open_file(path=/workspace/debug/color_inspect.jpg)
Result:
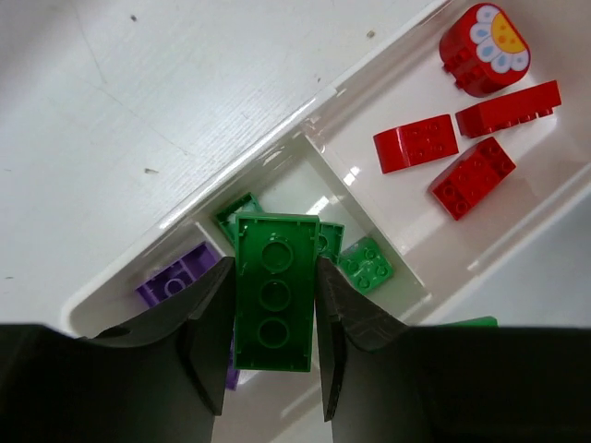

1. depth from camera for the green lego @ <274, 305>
14.1 centimeters
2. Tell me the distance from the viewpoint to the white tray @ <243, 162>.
19.7 centimeters
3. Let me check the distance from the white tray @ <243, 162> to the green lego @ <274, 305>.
8.8 centimeters
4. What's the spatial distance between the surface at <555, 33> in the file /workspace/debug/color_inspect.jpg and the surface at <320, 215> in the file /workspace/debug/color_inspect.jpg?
21.7 centimeters
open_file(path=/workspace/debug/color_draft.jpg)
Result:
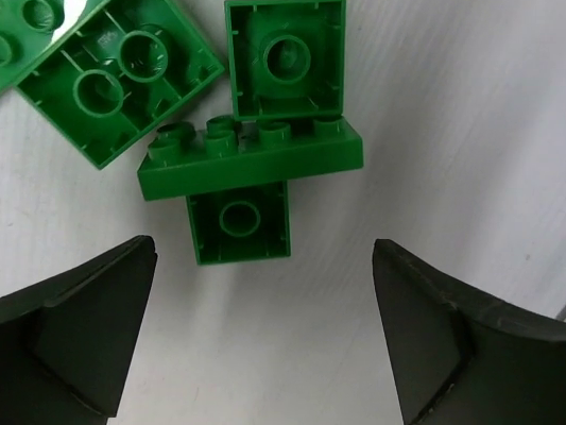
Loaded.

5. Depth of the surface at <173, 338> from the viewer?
18.2 centimeters
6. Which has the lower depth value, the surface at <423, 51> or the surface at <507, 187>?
the surface at <423, 51>
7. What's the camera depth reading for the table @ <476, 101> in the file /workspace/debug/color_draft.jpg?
14.7 centimeters
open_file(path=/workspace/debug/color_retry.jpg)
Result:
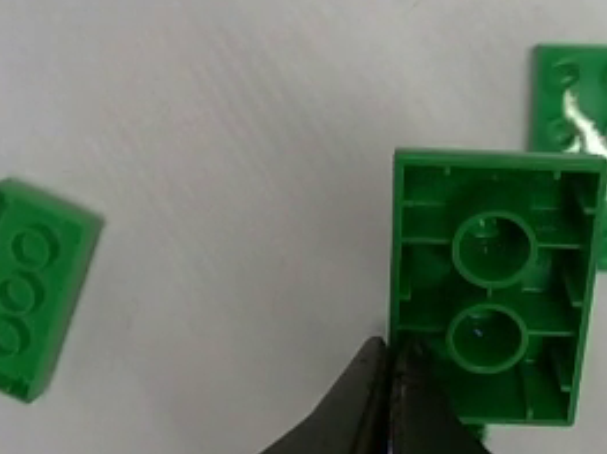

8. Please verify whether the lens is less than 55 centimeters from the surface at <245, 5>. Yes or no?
yes
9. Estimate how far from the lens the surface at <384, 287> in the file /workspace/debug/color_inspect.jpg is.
27.5 centimeters
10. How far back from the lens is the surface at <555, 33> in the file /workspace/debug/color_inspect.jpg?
26.3 centimeters
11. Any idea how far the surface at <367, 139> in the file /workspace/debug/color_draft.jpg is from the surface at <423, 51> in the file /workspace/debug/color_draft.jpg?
3.4 centimeters
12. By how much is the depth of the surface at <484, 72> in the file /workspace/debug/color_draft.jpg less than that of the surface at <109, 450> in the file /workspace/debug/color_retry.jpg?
16.5 centimeters
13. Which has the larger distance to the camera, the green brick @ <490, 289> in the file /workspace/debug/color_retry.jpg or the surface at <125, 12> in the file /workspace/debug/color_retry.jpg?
the surface at <125, 12> in the file /workspace/debug/color_retry.jpg
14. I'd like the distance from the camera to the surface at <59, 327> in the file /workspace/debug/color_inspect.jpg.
28.6 centimeters
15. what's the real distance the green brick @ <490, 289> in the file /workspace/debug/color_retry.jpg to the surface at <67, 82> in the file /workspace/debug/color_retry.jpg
17.3 centimeters
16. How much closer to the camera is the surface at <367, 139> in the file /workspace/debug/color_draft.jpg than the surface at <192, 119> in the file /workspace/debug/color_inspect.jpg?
13.4 centimeters
